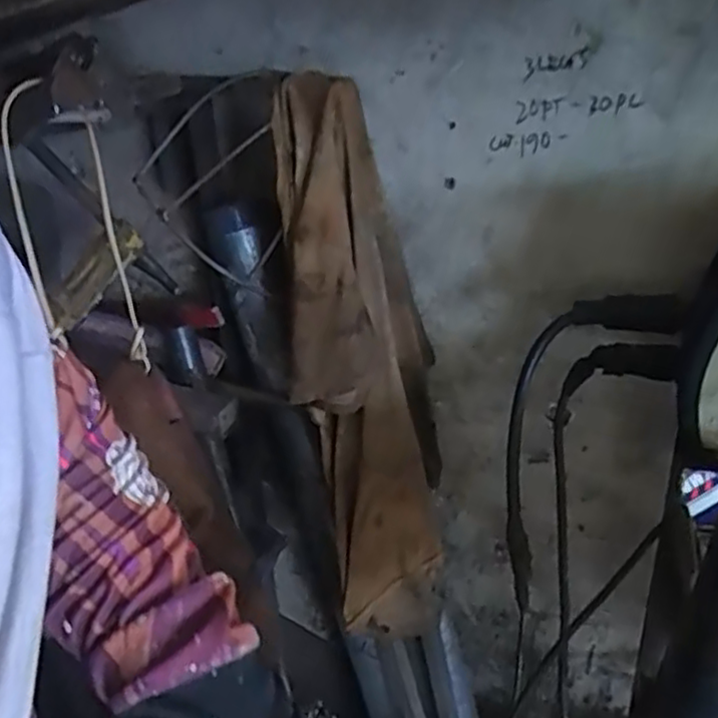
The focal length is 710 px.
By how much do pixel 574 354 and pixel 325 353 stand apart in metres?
0.312

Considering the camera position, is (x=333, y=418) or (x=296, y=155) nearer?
(x=296, y=155)

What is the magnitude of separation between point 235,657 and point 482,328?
0.650m

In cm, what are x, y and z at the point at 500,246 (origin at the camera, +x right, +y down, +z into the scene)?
(17.8, -14.1, 88.6)

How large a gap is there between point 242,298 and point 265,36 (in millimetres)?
314

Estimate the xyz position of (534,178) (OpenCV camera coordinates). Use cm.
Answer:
(20.6, -21.0, 82.6)

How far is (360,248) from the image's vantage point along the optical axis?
0.705 metres

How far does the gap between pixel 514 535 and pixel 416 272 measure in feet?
1.193

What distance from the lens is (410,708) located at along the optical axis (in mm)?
1026

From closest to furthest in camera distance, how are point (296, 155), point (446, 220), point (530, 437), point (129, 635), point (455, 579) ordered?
point (129, 635)
point (296, 155)
point (446, 220)
point (530, 437)
point (455, 579)

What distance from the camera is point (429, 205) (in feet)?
2.853

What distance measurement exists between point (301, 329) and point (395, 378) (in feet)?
0.412

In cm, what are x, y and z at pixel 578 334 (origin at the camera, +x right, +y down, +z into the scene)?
(25.6, -2.9, 82.5)

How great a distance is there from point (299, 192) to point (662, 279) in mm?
465

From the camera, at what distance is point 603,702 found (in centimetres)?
110.5

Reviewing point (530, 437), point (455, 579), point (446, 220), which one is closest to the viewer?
point (446, 220)

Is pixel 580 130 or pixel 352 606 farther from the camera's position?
pixel 352 606

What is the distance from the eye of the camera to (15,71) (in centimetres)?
53.8

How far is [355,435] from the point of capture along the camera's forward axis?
85.8cm

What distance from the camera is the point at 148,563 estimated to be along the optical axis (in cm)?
36.0

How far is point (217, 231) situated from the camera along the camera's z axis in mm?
869

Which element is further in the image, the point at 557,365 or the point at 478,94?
the point at 557,365

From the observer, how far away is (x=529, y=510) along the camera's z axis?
3.330ft
